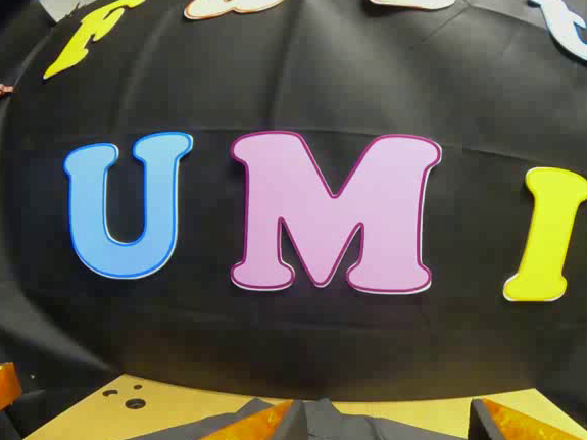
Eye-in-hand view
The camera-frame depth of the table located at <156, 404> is 59.5 cm.
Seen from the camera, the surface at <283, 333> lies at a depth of 59.9 cm.
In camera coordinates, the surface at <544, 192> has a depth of 50.9 cm.
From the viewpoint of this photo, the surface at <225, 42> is 57.3 cm away.
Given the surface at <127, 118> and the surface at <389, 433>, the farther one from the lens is the surface at <127, 118>.
